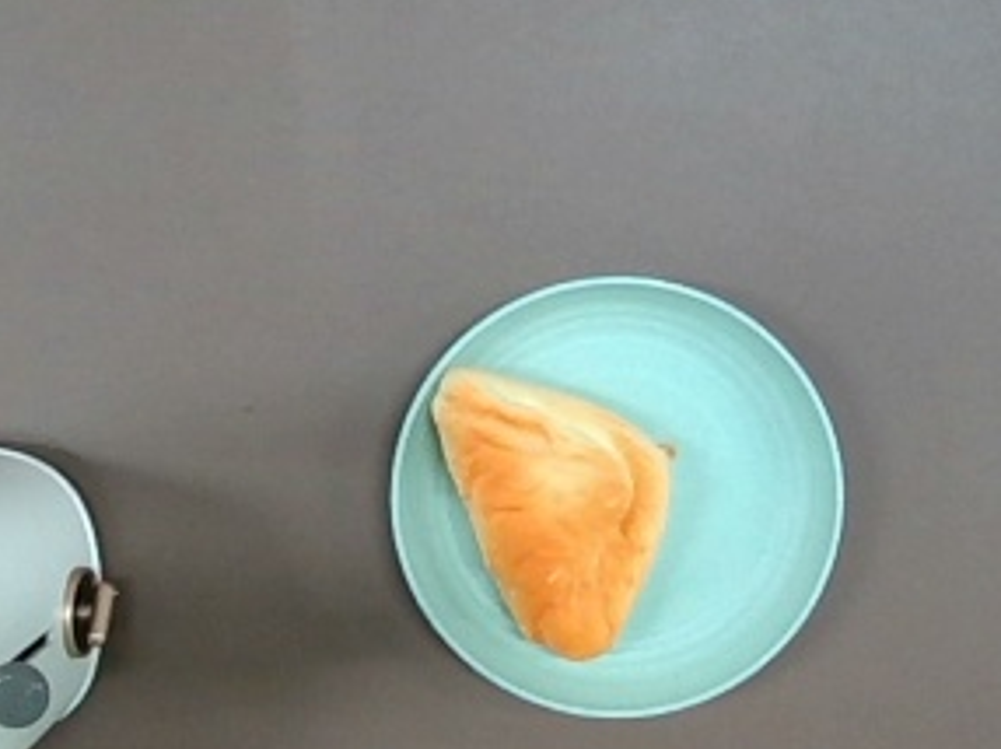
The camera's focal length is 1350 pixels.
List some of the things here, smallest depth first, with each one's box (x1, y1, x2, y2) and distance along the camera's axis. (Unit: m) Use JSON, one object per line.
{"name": "bread slice", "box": [434, 368, 672, 662], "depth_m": 0.581}
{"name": "light green plate", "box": [392, 276, 844, 718], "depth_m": 0.613}

